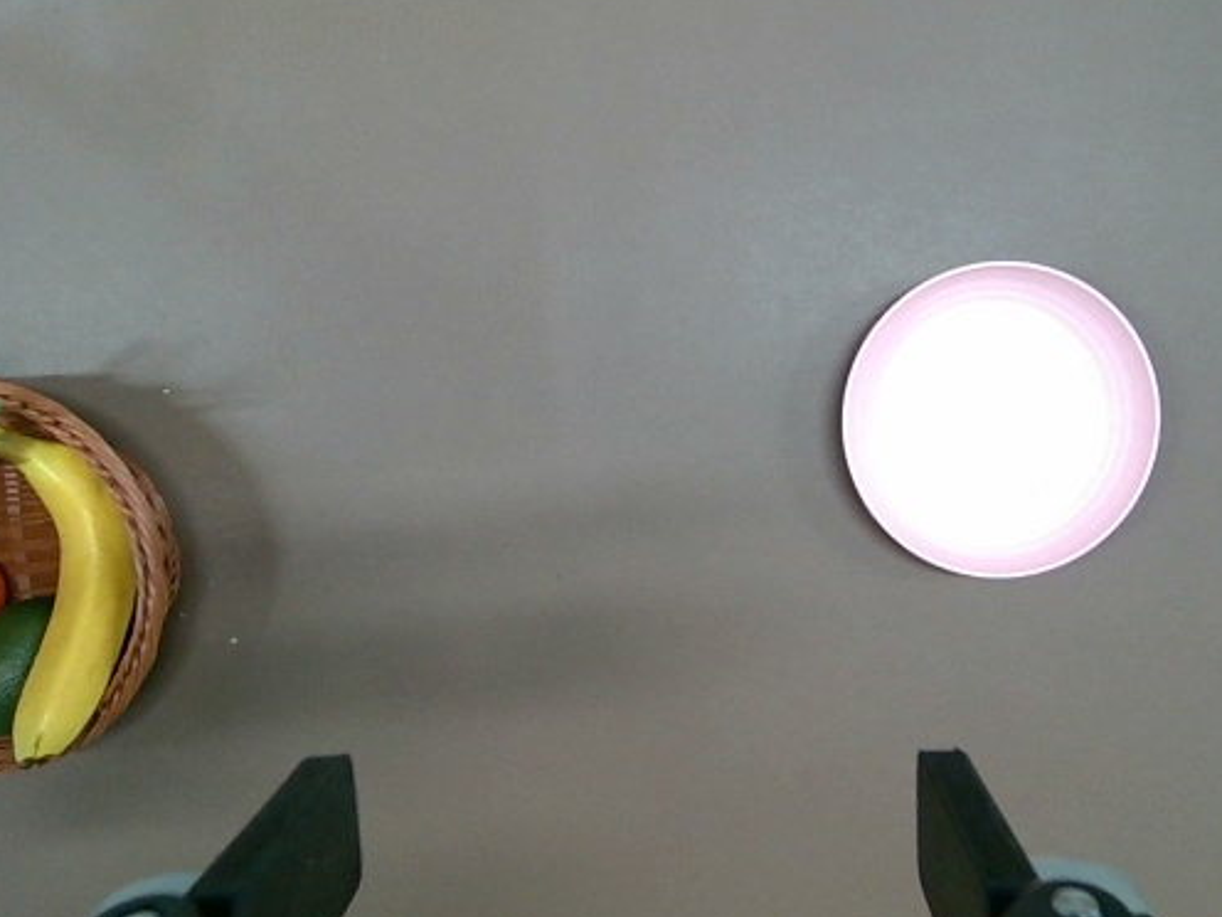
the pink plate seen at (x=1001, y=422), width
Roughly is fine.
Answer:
Probably around 20 centimetres.
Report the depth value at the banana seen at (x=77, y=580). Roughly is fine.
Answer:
57 centimetres or so.
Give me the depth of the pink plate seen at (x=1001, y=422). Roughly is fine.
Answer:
Roughly 61 centimetres from the viewpoint.
